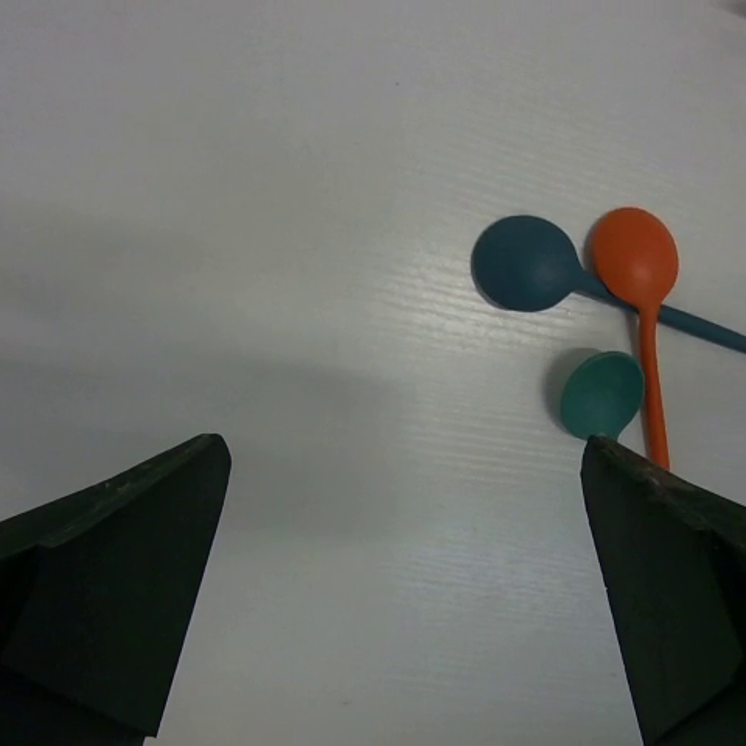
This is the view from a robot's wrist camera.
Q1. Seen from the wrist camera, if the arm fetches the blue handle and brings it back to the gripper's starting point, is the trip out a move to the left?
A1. no

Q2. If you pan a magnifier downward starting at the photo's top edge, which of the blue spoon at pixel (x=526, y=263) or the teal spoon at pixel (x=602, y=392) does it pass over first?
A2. the blue spoon

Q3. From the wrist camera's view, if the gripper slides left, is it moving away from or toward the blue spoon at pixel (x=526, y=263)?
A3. away from

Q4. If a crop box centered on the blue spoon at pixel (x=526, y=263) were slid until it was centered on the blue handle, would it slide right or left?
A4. right

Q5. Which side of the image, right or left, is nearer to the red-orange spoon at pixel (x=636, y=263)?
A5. right

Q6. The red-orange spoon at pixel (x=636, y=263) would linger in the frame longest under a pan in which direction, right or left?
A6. right

